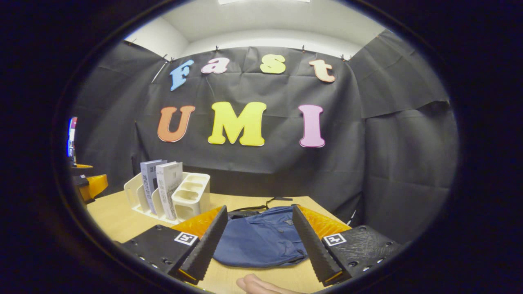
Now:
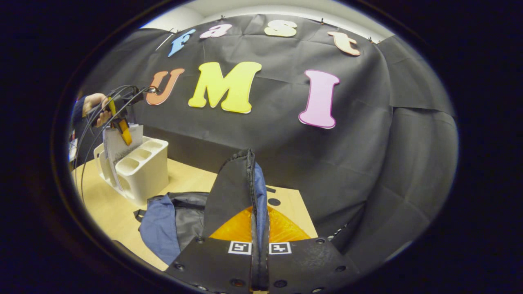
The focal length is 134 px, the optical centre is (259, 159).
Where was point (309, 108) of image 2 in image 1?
[305, 135]
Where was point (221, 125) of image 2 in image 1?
[243, 156]
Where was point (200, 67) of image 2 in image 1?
[213, 106]
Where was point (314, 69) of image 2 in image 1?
[304, 104]
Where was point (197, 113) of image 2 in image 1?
[219, 149]
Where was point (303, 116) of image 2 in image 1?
[302, 142]
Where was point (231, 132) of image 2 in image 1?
[252, 161]
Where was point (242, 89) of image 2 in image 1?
[255, 127]
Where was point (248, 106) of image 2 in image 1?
[262, 140]
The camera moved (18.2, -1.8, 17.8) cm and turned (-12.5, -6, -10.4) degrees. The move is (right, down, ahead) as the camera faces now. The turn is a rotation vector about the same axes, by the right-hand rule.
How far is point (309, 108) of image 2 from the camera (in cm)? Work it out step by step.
Match in image 1: (305, 135)
Lens distortion: too large to triangulate
Depth ≈ 50.0 cm
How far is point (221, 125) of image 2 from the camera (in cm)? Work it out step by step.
Match in image 1: (243, 156)
Lens distortion: too large to triangulate
Depth ≈ 59.0 cm
